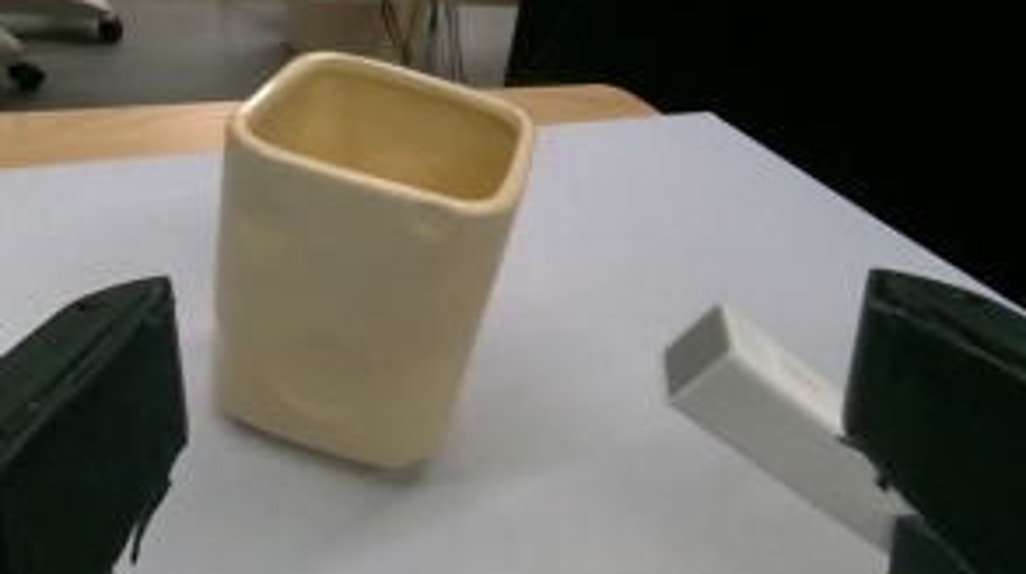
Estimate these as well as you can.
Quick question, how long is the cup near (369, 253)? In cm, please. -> 12.9
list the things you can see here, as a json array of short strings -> ["cream ceramic cup", "white rectangular block", "dark gripper fingers", "table with a white top surface", "chair casters", "cables"]
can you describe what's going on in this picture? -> a cream, square-ish ceramic cup stands on a pale surface with a white rectangular block lying off to its right. two dark gripper fingers poke in from the left and right edges. behind the table you can see some floor, chair wheels, a few cables and a big black area.
